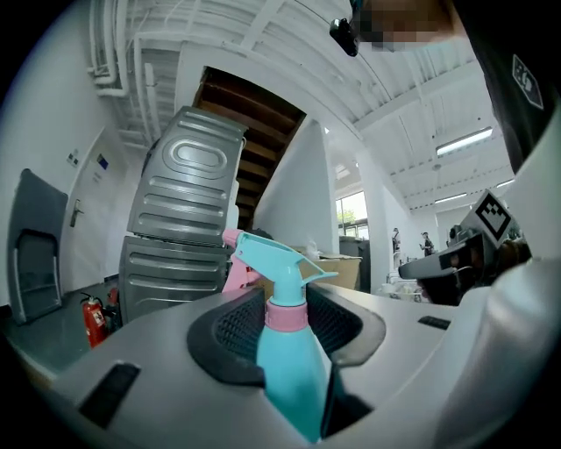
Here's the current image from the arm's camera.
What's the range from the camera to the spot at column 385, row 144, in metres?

The camera is 1.773 m from the spot at column 385, row 144.

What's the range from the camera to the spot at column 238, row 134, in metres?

The camera is 0.759 m from the spot at column 238, row 134.

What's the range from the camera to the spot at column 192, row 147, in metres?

The camera is 0.578 m from the spot at column 192, row 147.

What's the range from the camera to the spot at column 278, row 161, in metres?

The camera is 1.754 m from the spot at column 278, row 161.

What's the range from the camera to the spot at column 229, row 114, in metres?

The camera is 1.168 m from the spot at column 229, row 114.

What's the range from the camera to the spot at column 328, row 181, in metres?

The camera is 1.163 m from the spot at column 328, row 181.

